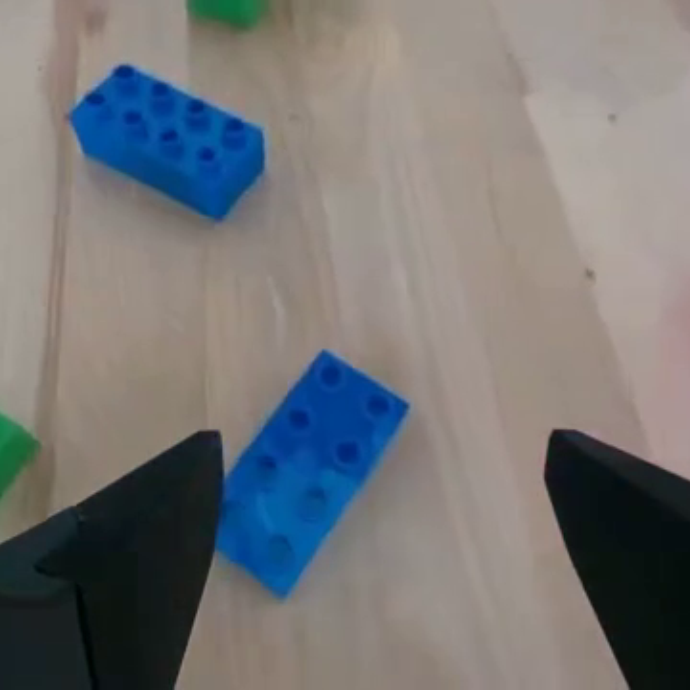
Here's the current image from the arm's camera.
Question: Does the blue block lie on the left-hand or right-hand side of the gripper? Tell me briefly.
Answer: For the blue block, it's left.

Question: Camera-to-blue block range? A rough figure will do. Tell me briefly.
Answer: Around 6 in.

